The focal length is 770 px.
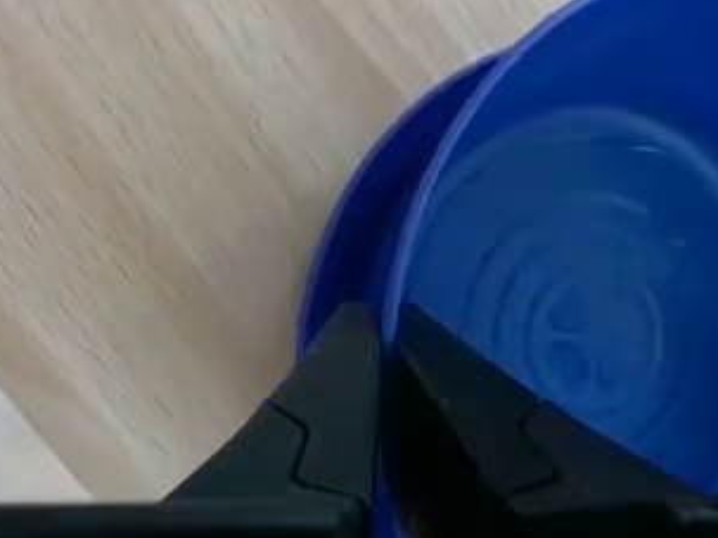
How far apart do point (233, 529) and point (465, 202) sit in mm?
114

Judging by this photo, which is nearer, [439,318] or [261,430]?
[261,430]

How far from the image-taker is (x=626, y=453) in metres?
0.067

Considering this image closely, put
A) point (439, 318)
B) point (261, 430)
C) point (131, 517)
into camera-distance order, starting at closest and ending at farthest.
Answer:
point (131, 517) < point (261, 430) < point (439, 318)

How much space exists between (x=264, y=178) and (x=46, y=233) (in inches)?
1.89

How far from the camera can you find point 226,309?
17.1cm

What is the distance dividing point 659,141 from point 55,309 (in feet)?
0.420

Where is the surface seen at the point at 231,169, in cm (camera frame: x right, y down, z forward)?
(-2.9, -2.2, 16.9)

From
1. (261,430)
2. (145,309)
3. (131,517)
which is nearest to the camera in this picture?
(131,517)

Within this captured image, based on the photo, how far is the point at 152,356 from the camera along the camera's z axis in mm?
167

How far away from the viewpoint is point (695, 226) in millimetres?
158

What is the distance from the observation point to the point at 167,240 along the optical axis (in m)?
0.166

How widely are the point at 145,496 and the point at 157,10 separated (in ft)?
0.347

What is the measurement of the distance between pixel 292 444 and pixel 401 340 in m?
0.029

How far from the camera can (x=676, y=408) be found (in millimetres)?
160

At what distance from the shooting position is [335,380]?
80 mm

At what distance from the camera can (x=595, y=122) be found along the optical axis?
0.488 feet

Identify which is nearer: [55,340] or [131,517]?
[131,517]

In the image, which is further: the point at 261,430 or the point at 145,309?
the point at 145,309

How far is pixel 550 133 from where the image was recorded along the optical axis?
0.483ft

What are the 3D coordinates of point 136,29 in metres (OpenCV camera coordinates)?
(-0.048, -0.051, 0.160)

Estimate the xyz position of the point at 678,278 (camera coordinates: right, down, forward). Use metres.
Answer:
(0.064, 0.002, 0.158)

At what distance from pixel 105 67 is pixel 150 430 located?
79 millimetres
